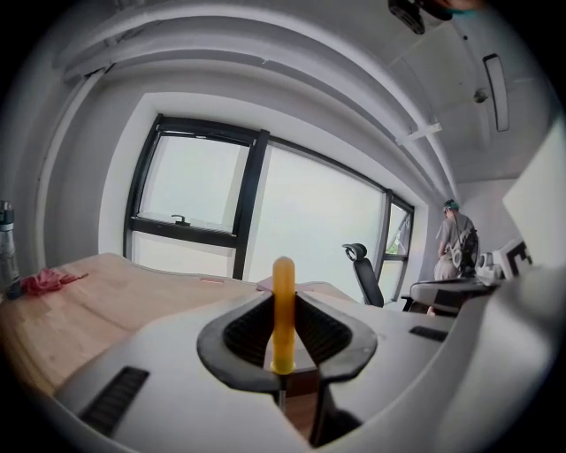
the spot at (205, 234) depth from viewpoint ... 0.886 meters
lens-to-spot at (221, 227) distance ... 0.969 meters
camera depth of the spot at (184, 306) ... 0.342 meters
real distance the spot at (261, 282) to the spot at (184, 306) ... 0.350 meters
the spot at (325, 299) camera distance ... 0.085 meters
